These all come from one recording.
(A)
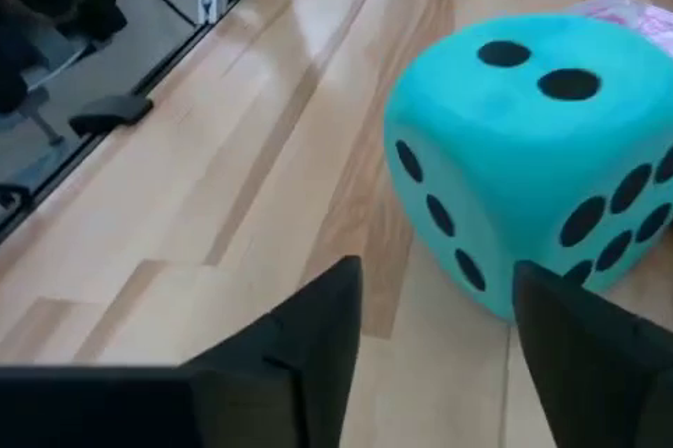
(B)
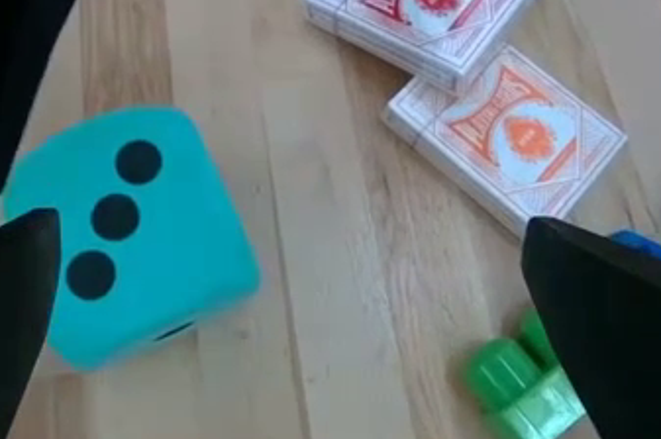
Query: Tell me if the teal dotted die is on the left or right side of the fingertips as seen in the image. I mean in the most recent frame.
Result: Left.
